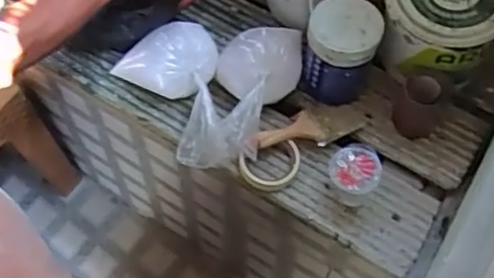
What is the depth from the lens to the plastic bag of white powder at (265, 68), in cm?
103.0
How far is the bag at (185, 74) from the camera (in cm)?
101.5
